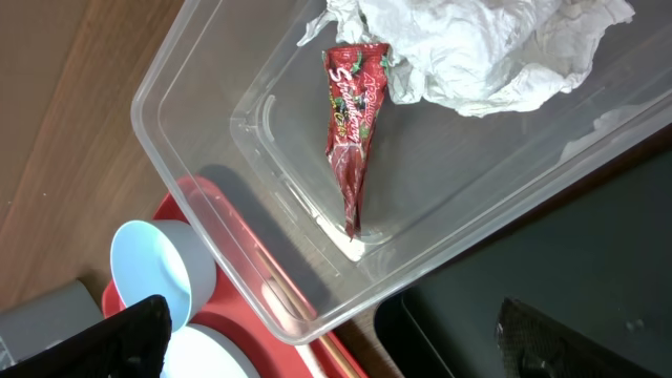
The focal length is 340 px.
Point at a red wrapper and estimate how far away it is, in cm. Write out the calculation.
Pixel: (355, 62)
Opposite edges: (356, 45), (356, 234)
Apparent span = 234 - 45 = 189 px
Actual span ≈ 13.4 cm
Distance from the camera = focal length * actual span / apparent span = 340 * 13.4 / 189 = 24.1 cm
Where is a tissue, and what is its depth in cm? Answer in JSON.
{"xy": [488, 54], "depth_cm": 15.4}
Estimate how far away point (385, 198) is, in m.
0.26
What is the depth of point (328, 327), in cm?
18.2
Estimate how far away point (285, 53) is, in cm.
26.6
